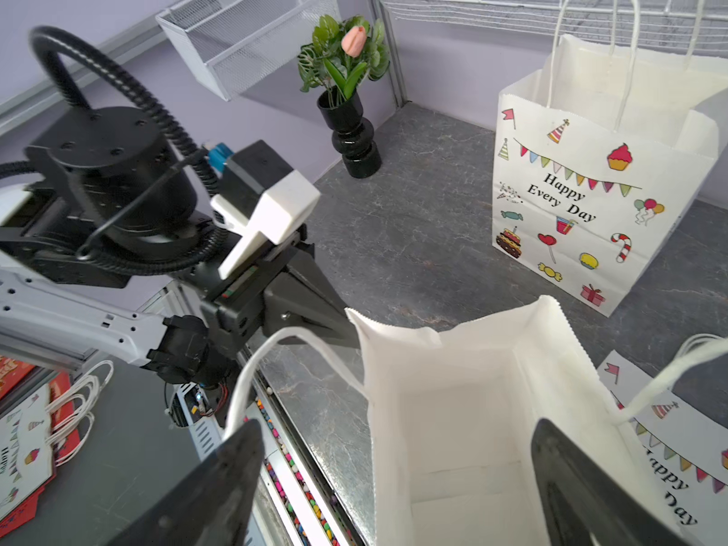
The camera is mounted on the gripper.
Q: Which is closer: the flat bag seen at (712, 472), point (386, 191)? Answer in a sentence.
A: Between the flat bag seen at (712, 472) and point (386, 191), the one that comes first in depth is the flat bag seen at (712, 472).
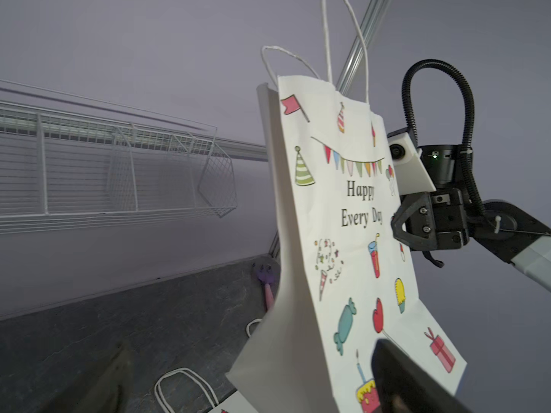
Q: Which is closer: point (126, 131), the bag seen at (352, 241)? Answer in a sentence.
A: Between point (126, 131) and the bag seen at (352, 241), the one that comes first in depth is the bag seen at (352, 241).
